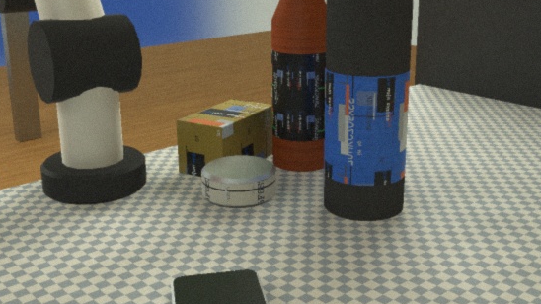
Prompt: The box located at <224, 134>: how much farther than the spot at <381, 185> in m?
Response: 0.109 meters.

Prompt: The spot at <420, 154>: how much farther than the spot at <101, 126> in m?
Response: 0.150 meters.

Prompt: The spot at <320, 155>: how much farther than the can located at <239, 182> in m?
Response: 0.120 meters.

